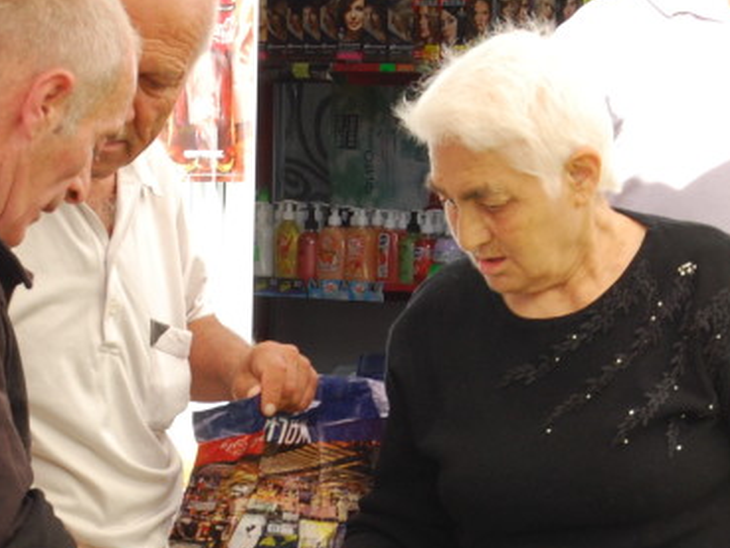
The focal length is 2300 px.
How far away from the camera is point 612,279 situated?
322 centimetres

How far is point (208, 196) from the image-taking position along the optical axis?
561 cm

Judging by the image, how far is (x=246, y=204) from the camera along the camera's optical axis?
573 cm

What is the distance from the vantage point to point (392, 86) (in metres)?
8.32

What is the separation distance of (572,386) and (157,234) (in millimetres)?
612

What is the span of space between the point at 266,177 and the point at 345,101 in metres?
0.43

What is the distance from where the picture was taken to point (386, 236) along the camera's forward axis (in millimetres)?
8126

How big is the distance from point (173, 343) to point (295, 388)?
0.99ft

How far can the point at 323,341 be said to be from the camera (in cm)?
895

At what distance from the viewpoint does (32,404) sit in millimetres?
2926

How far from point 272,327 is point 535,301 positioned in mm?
5808

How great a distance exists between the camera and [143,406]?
308 cm

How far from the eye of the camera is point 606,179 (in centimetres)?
320

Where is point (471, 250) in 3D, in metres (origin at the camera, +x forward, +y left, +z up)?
(3.18, -0.15, 0.03)

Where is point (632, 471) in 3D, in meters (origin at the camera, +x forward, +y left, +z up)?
(3.13, -0.36, -0.27)

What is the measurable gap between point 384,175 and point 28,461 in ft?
19.3

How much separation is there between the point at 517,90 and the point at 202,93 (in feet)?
8.31

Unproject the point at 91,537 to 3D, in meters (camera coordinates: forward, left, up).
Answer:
(2.98, 0.36, -0.34)
